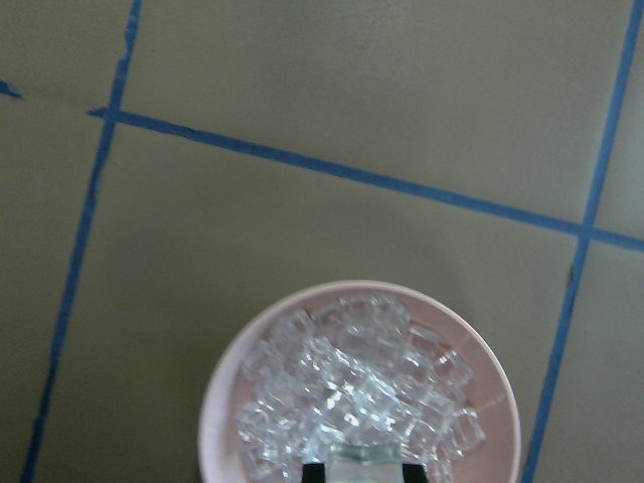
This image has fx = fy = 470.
### depth from camera for the spot at (394, 33)
Roughly is fine. Reply in plain English.
Around 39 centimetres.

### From the camera, how far is the spot at (193, 108)? Roughly is fine. Reply in plain English.
I'd estimate 38 centimetres.

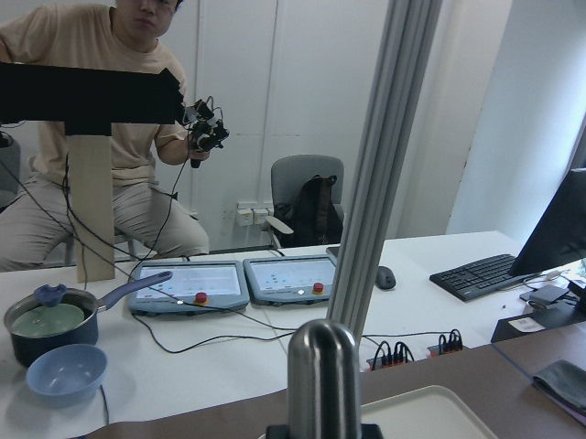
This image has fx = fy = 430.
### depth from camera for the spot at (534, 254)
Roughly is fine. Reply in plain English.
Around 115 centimetres.

### From the camera, how far is the spot at (562, 208)? Roughly is fine. Reply in plain English.
I'd estimate 107 centimetres.

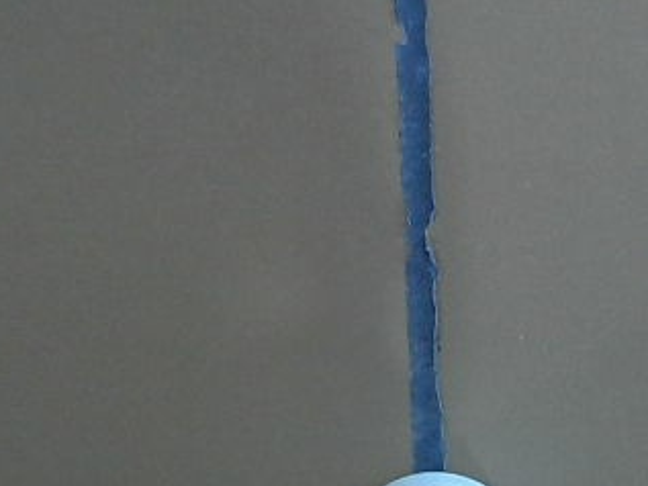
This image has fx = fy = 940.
### depth from camera for the spot at (74, 86)
Roughly is fine. Reply in plain English.
Around 29 centimetres.

### From the camera, how far is the spot at (207, 423)? Roughly is fine. Reply in plain English.
I'd estimate 29 centimetres.

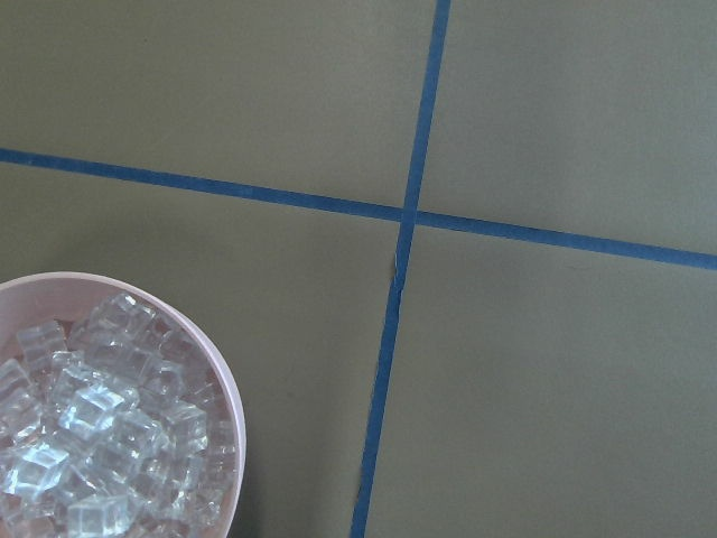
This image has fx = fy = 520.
### depth from camera for the spot at (515, 516)
Roughly is fine. Reply in plain English.
Around 36 centimetres.

### From the camera, how far is the spot at (272, 95)? Roughly is fine. Reply in plain English.
I'd estimate 39 centimetres.

